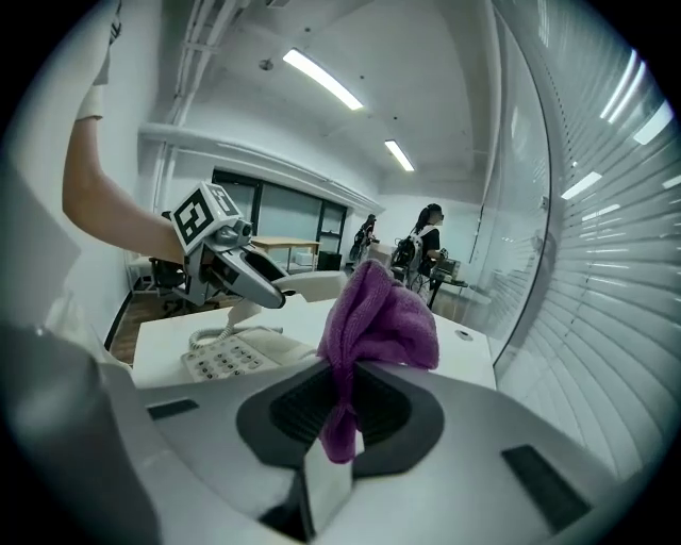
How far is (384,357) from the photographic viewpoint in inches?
3.72

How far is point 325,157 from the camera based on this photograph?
2.987 m

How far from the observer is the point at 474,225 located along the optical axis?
3132 millimetres

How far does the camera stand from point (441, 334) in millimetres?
426

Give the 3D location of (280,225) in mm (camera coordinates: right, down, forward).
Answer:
(-1367, -1094, 3260)

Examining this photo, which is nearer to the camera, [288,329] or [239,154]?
[288,329]

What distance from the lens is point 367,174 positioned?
408.2cm

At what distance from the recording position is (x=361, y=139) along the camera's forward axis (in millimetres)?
3067

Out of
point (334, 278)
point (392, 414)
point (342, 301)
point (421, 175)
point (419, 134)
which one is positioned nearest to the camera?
point (392, 414)

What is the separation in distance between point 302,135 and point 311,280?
3620mm

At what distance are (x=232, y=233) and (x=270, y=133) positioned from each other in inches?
126.81

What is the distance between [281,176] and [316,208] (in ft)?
4.427

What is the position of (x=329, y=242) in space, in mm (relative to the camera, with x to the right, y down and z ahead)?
(-401, -945, 4463)

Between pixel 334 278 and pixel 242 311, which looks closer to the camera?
pixel 334 278

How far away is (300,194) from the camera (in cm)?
334.9

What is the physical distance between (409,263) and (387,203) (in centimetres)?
362.7

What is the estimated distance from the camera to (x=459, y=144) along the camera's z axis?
234.5 cm
